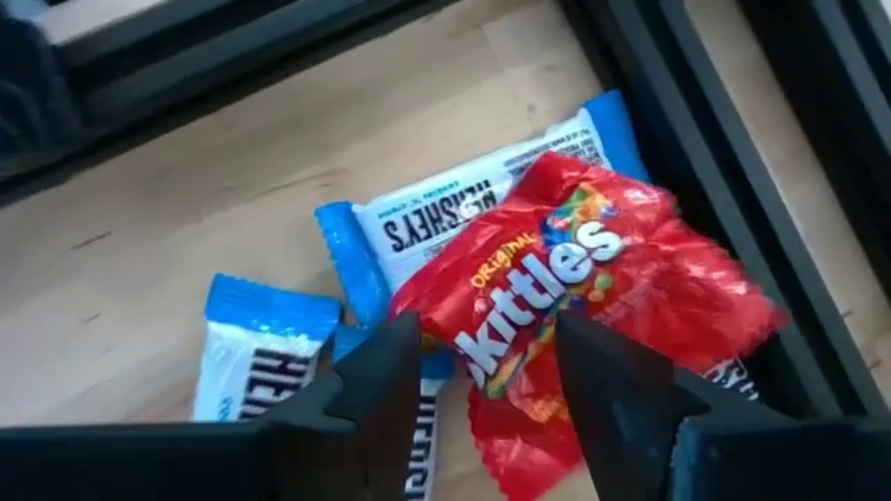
The depth of the red candy pack at column 586, row 248 is 11 cm.
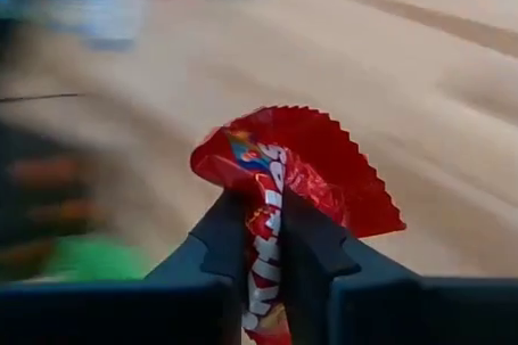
The depth of the red candy packet at column 247, row 145 is 10 cm.
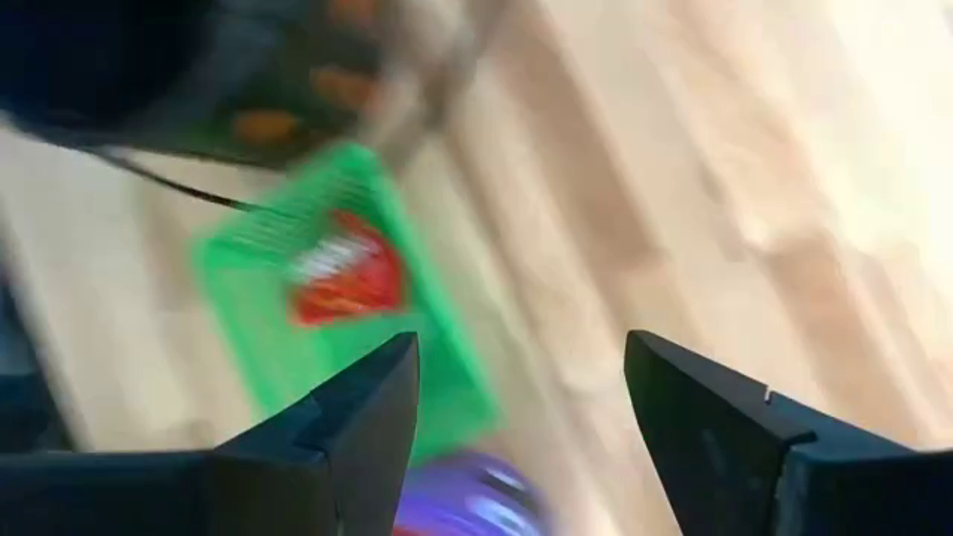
The depth of the red packet at column 349, row 277 is 28 cm.
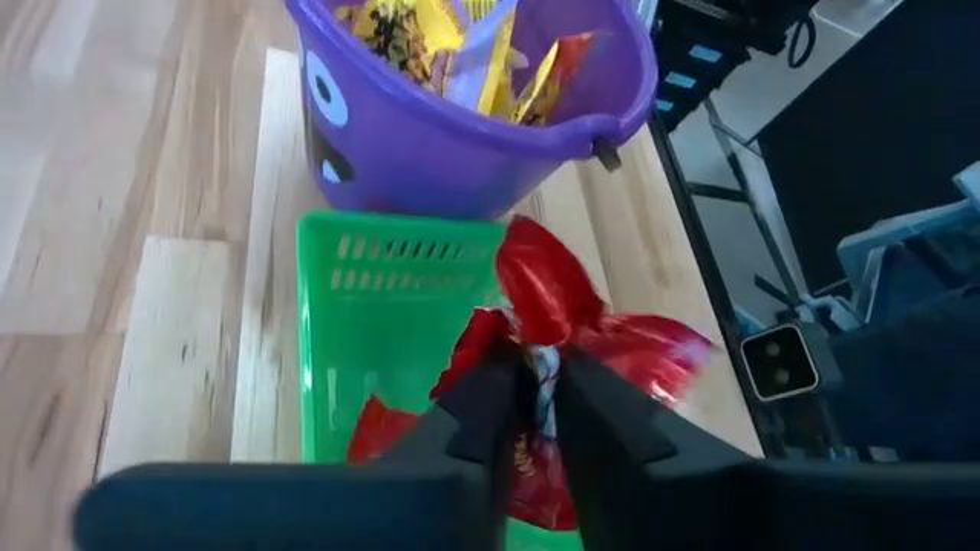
The depth of the purple bucket at column 414, row 155 is 19 cm.
